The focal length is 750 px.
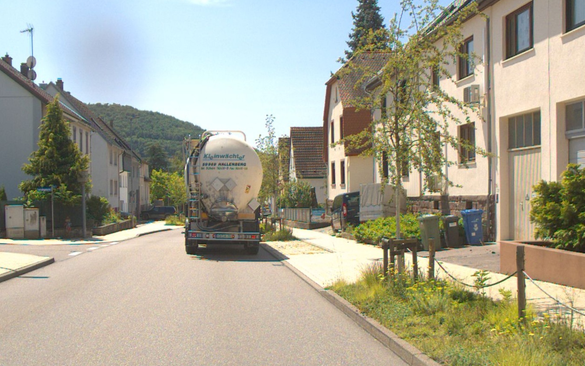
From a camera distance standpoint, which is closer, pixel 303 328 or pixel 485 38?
pixel 303 328

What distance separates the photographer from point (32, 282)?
15.6 m

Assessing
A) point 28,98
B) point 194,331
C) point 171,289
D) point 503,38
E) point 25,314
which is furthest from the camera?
point 28,98

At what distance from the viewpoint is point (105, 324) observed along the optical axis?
10.1 metres

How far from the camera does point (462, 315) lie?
8853mm

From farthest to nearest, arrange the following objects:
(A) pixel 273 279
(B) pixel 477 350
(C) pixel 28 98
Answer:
(C) pixel 28 98 → (A) pixel 273 279 → (B) pixel 477 350

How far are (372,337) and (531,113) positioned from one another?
48.6 ft

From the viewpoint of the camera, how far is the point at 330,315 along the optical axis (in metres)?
11.2

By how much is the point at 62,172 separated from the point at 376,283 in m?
28.0

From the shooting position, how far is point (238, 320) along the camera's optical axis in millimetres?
10552

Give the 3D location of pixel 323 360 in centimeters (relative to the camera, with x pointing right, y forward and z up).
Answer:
(32, 782, -176)

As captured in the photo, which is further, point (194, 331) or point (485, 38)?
point (485, 38)

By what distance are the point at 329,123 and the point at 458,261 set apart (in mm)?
37025

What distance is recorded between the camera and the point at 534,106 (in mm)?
21453

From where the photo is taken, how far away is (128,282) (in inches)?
621

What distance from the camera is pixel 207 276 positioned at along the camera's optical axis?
17.3m

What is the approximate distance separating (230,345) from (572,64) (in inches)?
541

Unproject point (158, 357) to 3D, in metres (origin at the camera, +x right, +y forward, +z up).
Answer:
(-1.40, 7.75, -1.75)

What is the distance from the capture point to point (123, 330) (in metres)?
9.51

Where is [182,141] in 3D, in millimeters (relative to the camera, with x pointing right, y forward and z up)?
(-3358, 22859, 1197)

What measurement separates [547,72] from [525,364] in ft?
51.6

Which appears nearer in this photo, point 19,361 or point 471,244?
point 19,361

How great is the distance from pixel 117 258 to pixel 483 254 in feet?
35.8
